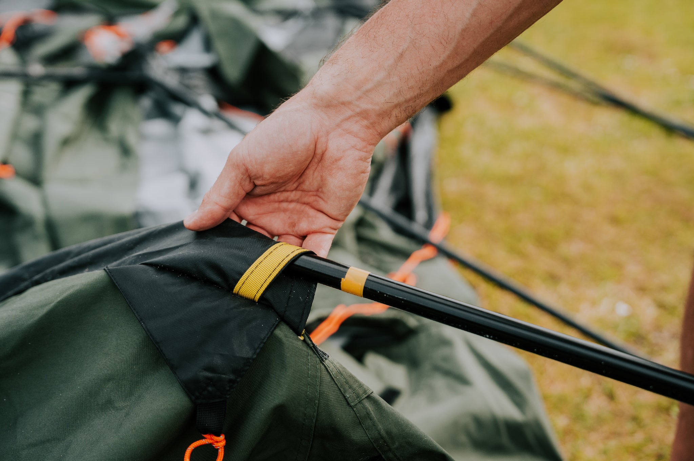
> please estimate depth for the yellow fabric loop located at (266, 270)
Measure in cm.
The depth is 45.3 centimeters.
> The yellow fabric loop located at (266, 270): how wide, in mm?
Something like 19 millimeters.
